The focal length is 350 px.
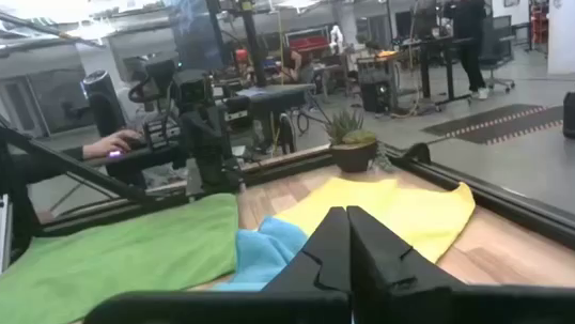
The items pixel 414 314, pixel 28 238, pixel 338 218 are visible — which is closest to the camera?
pixel 414 314

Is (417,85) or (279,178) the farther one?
(417,85)

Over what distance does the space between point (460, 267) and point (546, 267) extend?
84 mm

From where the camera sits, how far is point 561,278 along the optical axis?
32.4 centimetres

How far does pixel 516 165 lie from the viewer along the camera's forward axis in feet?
8.319

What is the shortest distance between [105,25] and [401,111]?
3.660m

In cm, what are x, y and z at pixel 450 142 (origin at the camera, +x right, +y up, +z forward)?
(157.7, 18.6, 325.8)

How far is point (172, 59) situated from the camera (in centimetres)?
61.8

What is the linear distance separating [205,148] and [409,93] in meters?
4.301

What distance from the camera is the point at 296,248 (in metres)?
0.435

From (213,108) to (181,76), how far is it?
0.080 m

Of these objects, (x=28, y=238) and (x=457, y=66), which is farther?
(x=457, y=66)

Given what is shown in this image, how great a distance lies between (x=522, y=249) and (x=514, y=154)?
282.5 centimetres

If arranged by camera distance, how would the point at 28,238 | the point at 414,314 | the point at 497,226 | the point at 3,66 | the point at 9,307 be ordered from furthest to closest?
the point at 3,66
the point at 28,238
the point at 9,307
the point at 497,226
the point at 414,314

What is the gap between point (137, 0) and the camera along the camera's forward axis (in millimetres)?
4022

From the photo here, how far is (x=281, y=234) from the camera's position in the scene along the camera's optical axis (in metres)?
0.460

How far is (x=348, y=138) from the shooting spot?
708mm

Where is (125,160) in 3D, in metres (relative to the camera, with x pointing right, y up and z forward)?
(-0.470, 0.003, 1.038)

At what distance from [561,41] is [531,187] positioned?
315.0cm

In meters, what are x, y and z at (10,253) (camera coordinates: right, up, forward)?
(-0.480, -0.159, 0.628)

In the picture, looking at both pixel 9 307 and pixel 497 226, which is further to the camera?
pixel 9 307

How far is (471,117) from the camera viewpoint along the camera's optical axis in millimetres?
3828

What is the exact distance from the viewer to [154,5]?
4074 millimetres
